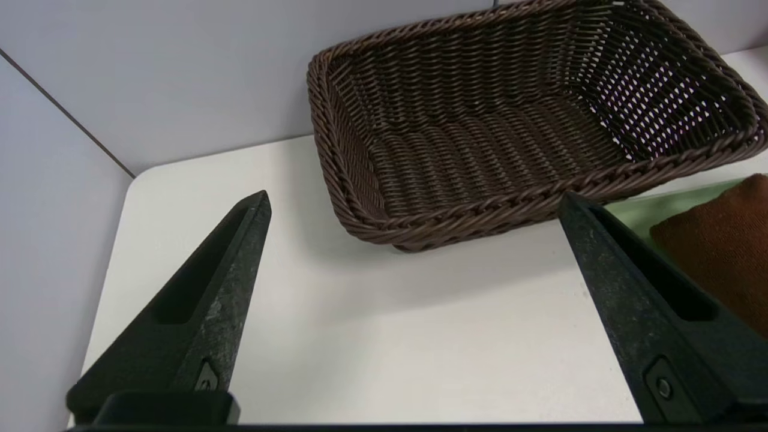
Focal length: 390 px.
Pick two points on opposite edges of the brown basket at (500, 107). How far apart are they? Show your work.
True size ≈ 30.1 cm
Edge pixels: (320, 159), (727, 66)
Apparent size = √((727 − 320)² + (159 − 66)²) = 417 px
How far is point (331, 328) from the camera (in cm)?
30.7
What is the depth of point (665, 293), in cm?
8.3
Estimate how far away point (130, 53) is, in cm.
32.3
